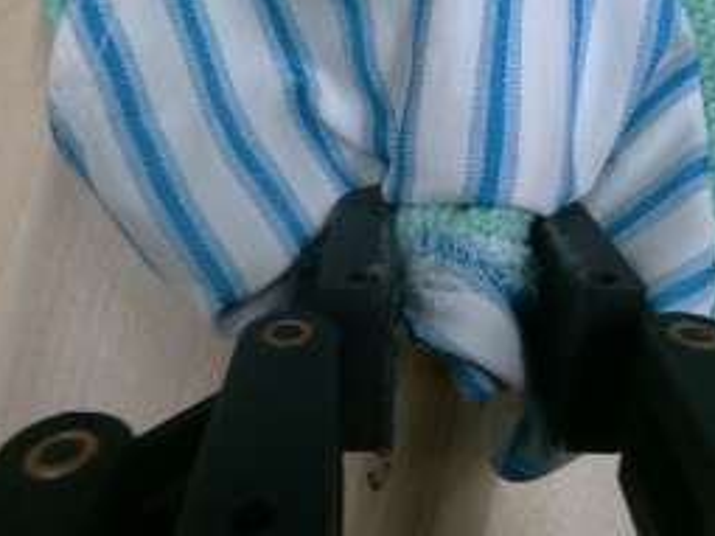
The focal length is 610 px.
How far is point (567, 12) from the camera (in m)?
0.078
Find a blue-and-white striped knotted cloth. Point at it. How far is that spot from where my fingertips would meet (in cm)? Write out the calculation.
Where the fingertips would meet: at (453, 239), depth ~ 11.4 cm
Blue-and-white striped knotted cloth: at (349, 23), depth ~ 8.3 cm
Forward = object depth - fingertip depth = 8.3 - 11.4 = -3.1 cm
Right of the fingertips ~ -1.7 cm
Down from the fingertips ~ -3.1 cm
Distance = sqrt(forward**2 + right**2 + down**2) = sqrt((-3.1)**2 + (-1.7)**2 + (-3.1)**2) = 4.7 cm
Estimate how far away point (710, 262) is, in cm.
8.3
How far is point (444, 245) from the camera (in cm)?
8.4
